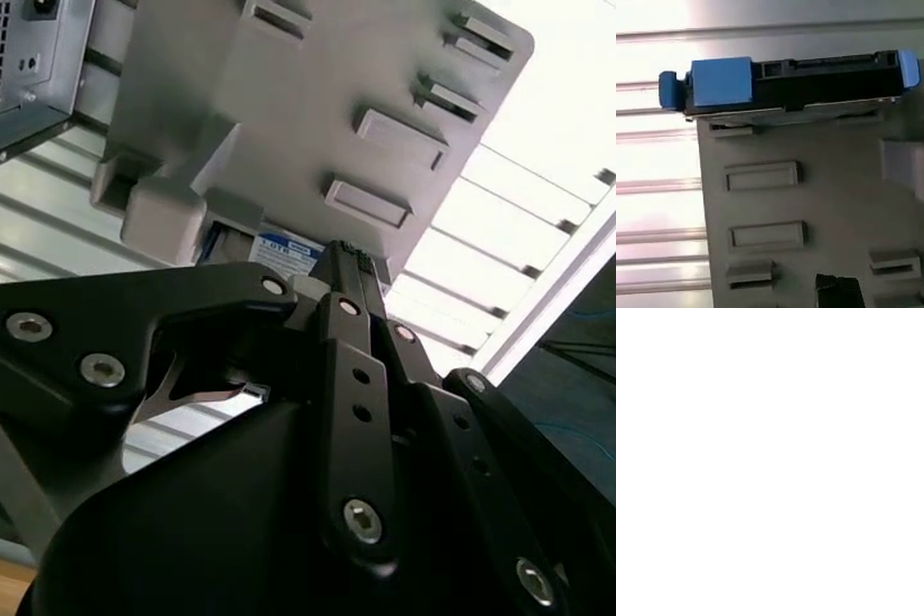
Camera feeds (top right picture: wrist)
The distance from the camera to the stand located at [822, 204] exceeds that to the disk located at [790, 80] by 14.7 cm.
The distance from the camera to point [875, 277] comes out to 34.5 cm.
For point [631, 253] versus point [700, 90], the deeper object is point [631, 253].
From the viewpoint of this photo, point [686, 211] is 36.2 cm away.
The distance between the lens and point [830, 23] is 34.7 cm.
The distance from the camera to point [856, 250] is 34.8 cm.
The distance from the camera to point [800, 18] is 34.8 cm.
